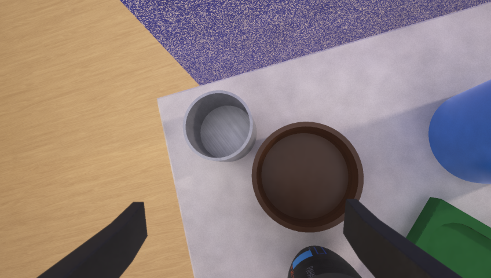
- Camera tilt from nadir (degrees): 10
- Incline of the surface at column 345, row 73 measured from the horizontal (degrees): 0
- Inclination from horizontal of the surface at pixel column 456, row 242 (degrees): 0
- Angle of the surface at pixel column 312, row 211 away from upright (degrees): 90
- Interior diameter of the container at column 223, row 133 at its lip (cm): 4.8
